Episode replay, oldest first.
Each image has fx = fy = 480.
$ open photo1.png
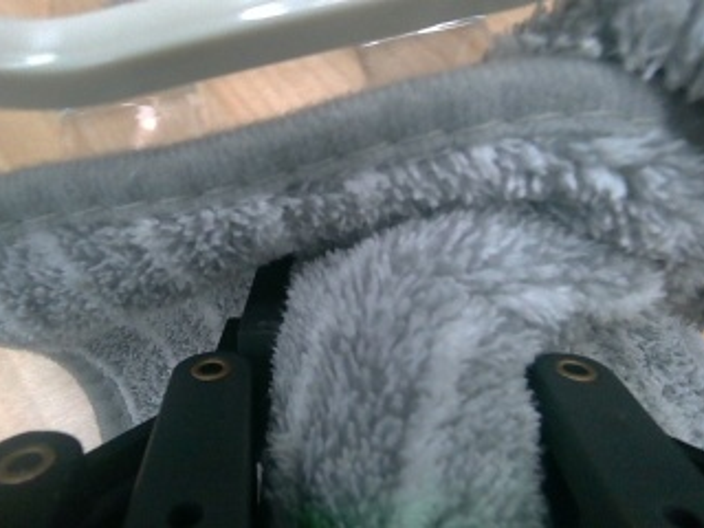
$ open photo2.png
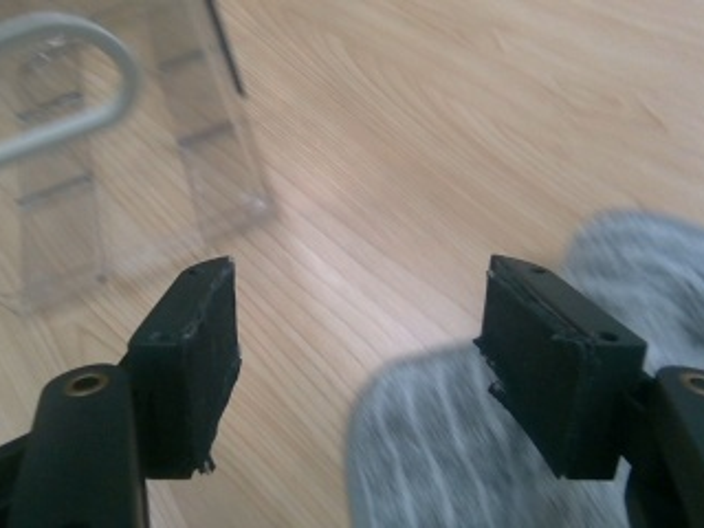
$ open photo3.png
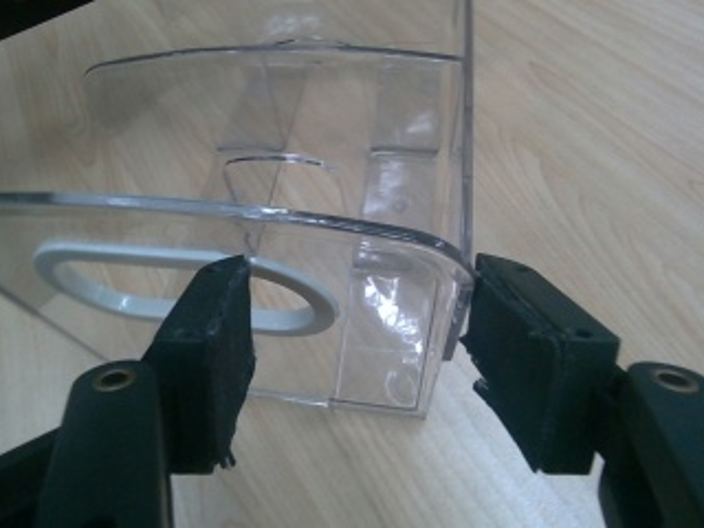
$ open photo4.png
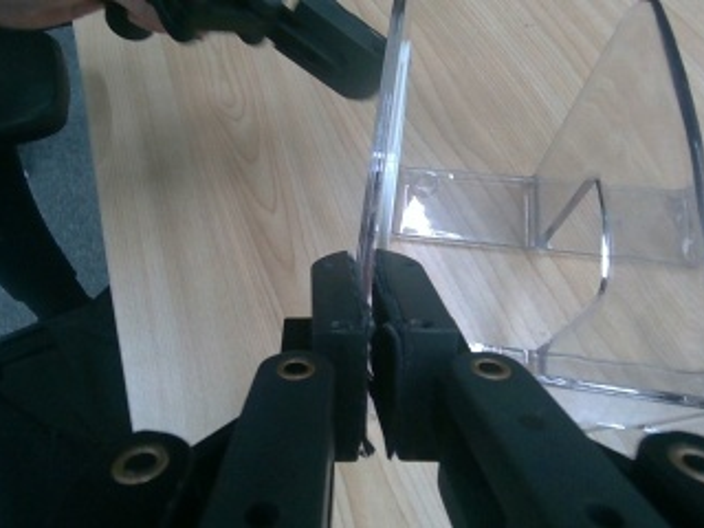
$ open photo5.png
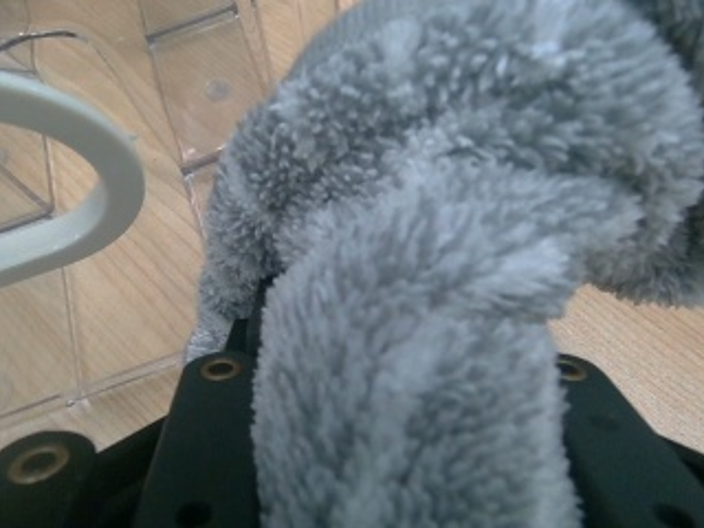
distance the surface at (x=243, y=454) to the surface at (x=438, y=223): 41 mm
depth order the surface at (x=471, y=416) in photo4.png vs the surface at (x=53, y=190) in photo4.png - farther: the surface at (x=53, y=190) in photo4.png
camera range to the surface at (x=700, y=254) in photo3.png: 242 mm
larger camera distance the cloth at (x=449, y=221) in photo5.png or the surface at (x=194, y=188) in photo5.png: the surface at (x=194, y=188) in photo5.png
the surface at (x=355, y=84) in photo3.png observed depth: 333 mm
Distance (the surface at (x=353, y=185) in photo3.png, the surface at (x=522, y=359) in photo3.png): 216 mm
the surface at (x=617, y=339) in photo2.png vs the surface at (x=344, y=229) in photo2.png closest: the surface at (x=617, y=339) in photo2.png
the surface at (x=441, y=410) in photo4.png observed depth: 75 mm
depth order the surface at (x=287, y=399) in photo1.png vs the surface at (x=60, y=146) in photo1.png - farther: the surface at (x=60, y=146) in photo1.png
